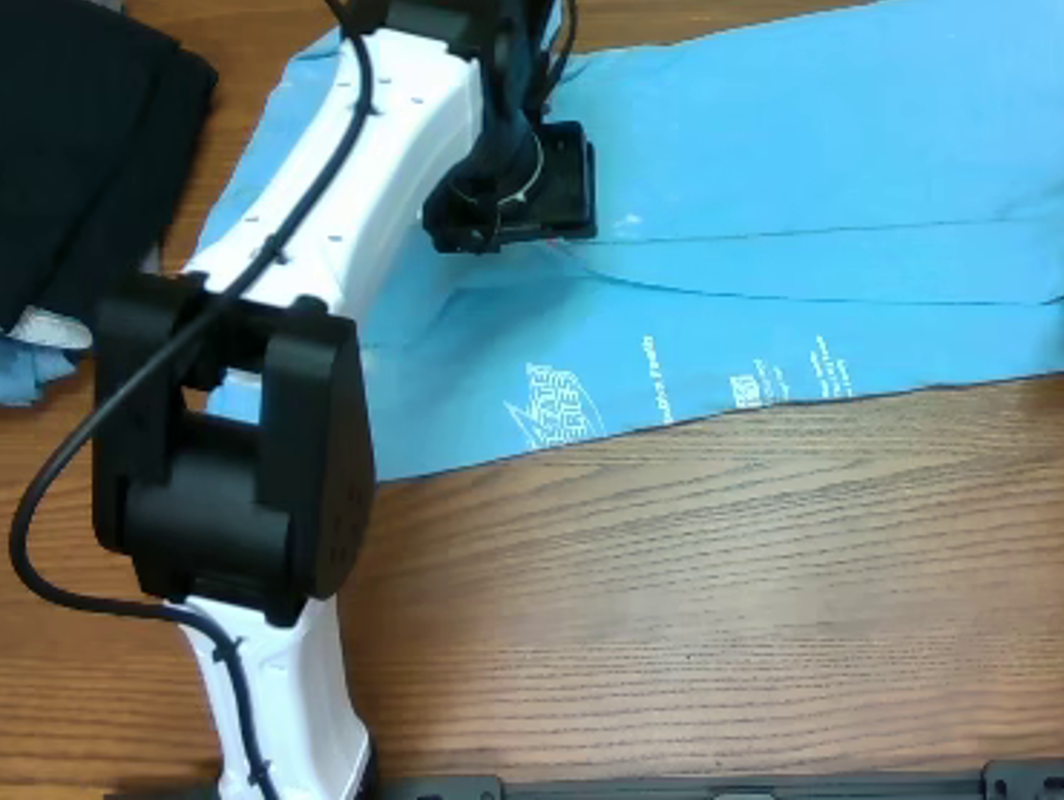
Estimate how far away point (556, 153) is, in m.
0.803
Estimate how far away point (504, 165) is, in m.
0.739
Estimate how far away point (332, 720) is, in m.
0.647
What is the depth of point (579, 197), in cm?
79.0
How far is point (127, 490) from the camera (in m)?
0.502
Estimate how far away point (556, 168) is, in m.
0.799
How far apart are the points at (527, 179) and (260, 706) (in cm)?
32.5
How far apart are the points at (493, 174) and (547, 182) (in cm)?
5.2
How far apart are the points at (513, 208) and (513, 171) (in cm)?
3.9
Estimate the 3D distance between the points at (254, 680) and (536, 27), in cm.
37.1
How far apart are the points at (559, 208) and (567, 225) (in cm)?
2.1
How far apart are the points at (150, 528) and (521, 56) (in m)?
0.290
